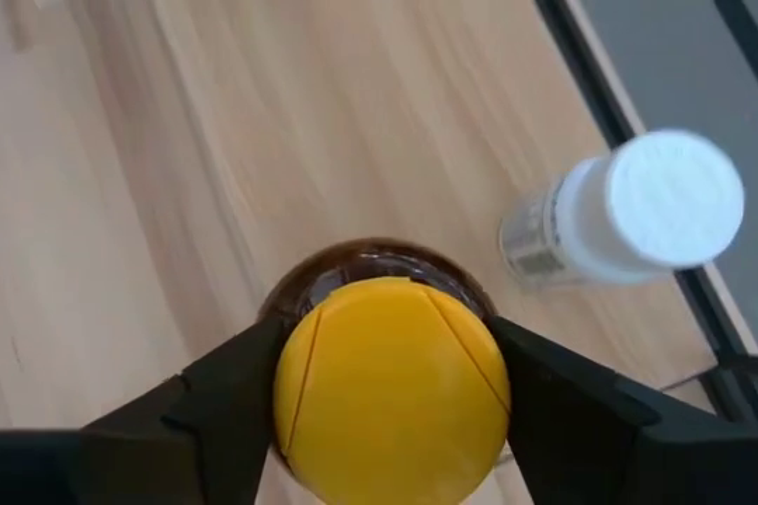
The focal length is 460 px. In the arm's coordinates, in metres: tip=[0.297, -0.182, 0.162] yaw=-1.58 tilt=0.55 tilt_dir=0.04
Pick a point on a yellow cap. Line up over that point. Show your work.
Yellow cap: pixel (393, 387)
Going straight down, the gripper lands at: (388, 333)
Offset right in the image: about -0.001 m
Offset up in the image: about -0.010 m
Image right, in the arm's axes = (cos(yaw), sin(yaw)) = (cos(-1.58), sin(-1.58)) = (-0.009, -1.000)
Image up, in the arm's axes = (-sin(yaw), cos(yaw)) = (1.000, -0.009)
Move = offset right * image right + offset up * image up = -0.001 * (-0.009, -1.000) + (-0.010) * (1.000, -0.009) = (-0.010, 0.001) m
Goal = tip + move = (0.297, -0.182) + (-0.010, 0.001) = (0.287, -0.181) m
Distance to move = sqrt((-0.010)^2 + 0.001^2) = 0.010 m
Already lined up (within 0.02 m)? 0.010 < 0.02, so yes
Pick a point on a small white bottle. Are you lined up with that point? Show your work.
Small white bottle: pixel (636, 219)
Going straight down, the gripper lands at: (388, 333)
Offset right in the image: about 0.078 m
Offset up in the image: about 0.035 m
Image right, in the arm's axes = (cos(yaw), sin(yaw)) = (cos(-1.58), sin(-1.58)) = (-0.009, -1.000)
Image up, in the arm's axes = (-sin(yaw), cos(yaw)) = (1.000, -0.009)
Move = offset right * image right + offset up * image up = 0.078 * (-0.009, -1.000) + 0.035 * (1.000, -0.009) = (0.034, -0.078) m
Goal = tip + move = (0.297, -0.182) + (0.034, -0.078) = (0.331, -0.260) m
Distance to move = sqrt(0.034^2 + (-0.078)^2) = 0.085 m
Lined up (within 0.02 m)? 0.085 >= 0.02, so no
